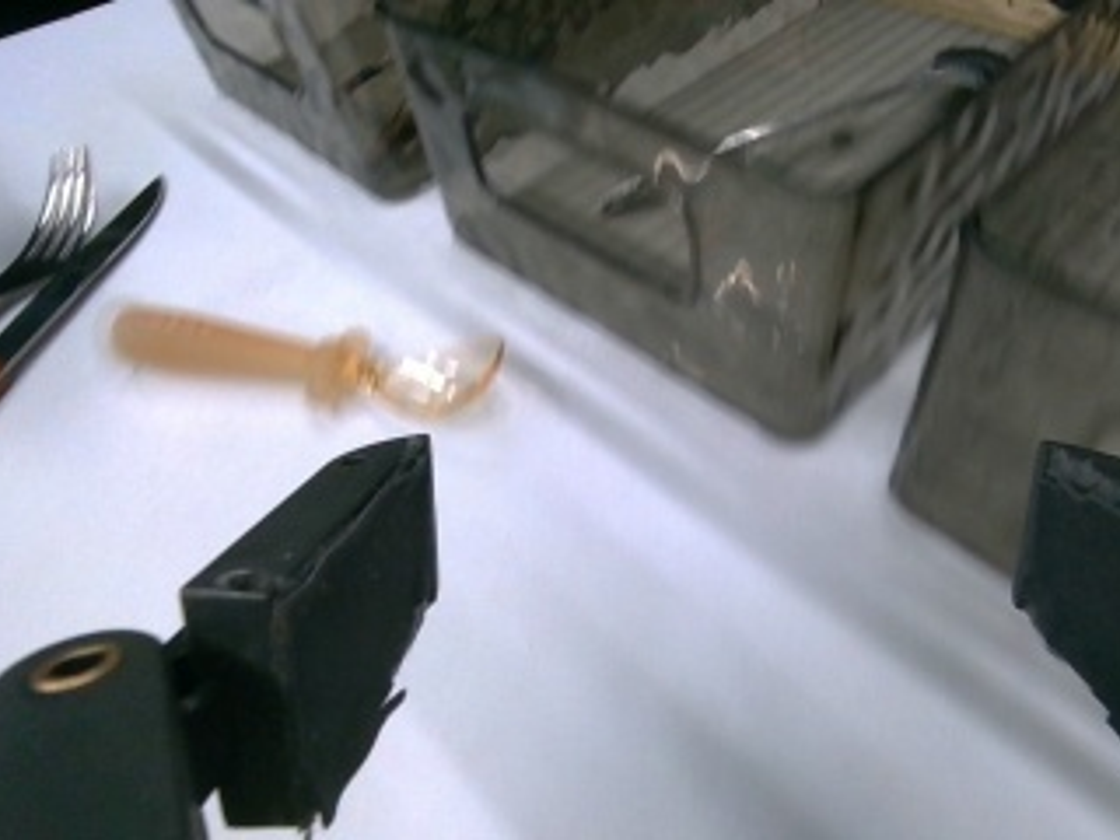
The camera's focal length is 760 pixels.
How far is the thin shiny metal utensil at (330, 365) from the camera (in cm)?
22.7
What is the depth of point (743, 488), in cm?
18.8
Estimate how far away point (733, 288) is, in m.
0.169
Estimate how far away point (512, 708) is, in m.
0.158
